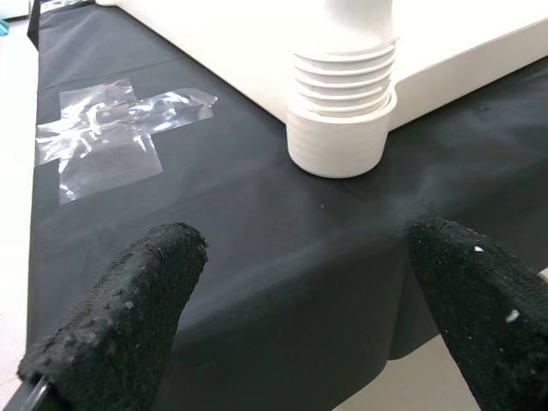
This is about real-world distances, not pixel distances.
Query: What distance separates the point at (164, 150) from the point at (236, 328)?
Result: Approximately 12.2 cm
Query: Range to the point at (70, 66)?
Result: Approximately 32.1 cm
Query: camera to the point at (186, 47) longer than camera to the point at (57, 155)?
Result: Yep
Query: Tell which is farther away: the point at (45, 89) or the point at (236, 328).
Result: The point at (45, 89)
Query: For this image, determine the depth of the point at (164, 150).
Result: Approximately 21.0 cm
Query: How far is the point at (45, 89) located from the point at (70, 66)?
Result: Approximately 4.8 cm
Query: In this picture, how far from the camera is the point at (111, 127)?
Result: Approximately 23.3 cm
